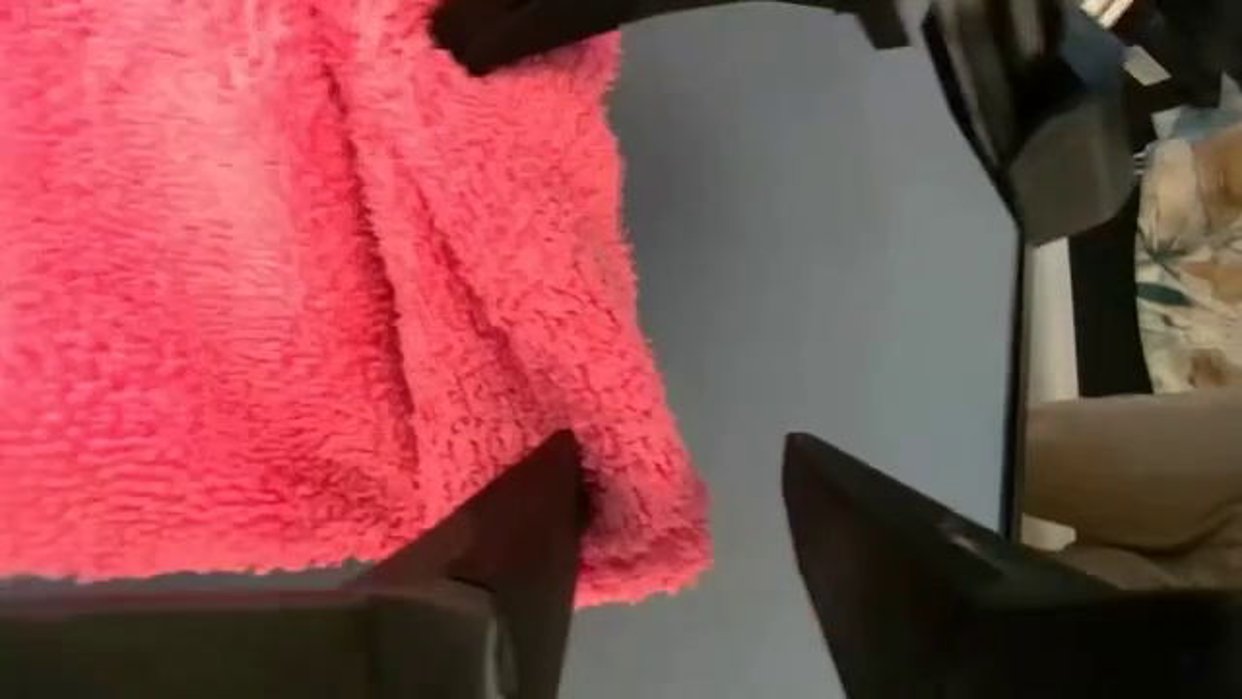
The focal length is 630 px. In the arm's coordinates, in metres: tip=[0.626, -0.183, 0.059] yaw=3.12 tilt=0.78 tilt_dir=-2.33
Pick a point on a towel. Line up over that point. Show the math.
Towel: pixel (292, 272)
Where the gripper would land: (684, 465)
Error right in the picture ≈ -0.061 m
Error up in the picture ≈ 0.034 m
Picture right, in the arm's axes = (cos(yaw), sin(yaw)) = (cos(3.12), sin(3.12)) = (-1.000, 0.022)
Picture up, in the arm's axes = (-sin(yaw), cos(yaw)) = (-0.022, -1.000)
Move = error right × picture right + error up × picture up = -0.061 × (-1.000, 0.022) + 0.034 × (-0.022, -1.000) = (0.060, -0.035) m
New position = tip + move = (0.626, -0.183) + (0.060, -0.035) = (0.686, -0.218) m
Distance to move = √(0.060² + (-0.035)²) = 0.069 m
Lined up to begin with (within 0.02 m)? 0.069 ≥ 0.02, so no
